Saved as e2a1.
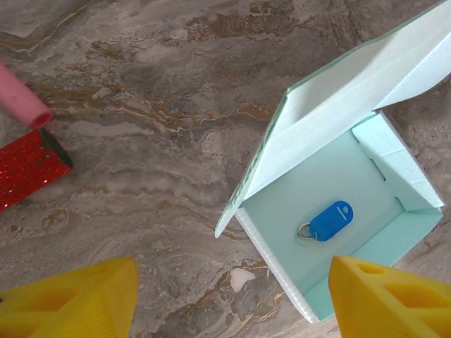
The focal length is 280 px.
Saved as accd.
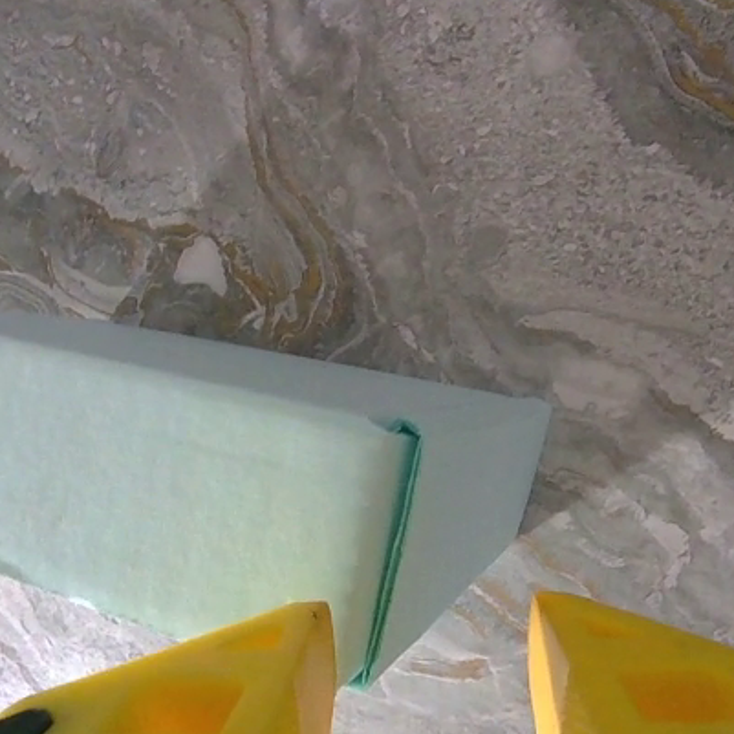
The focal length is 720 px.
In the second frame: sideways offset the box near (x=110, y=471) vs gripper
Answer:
0.052 metres to the left
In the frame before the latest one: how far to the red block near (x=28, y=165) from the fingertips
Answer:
0.178 metres
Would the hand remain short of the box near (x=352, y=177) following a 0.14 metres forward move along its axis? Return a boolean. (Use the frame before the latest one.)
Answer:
True
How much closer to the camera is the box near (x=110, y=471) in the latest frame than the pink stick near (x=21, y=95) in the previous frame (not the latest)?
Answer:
0.098 metres
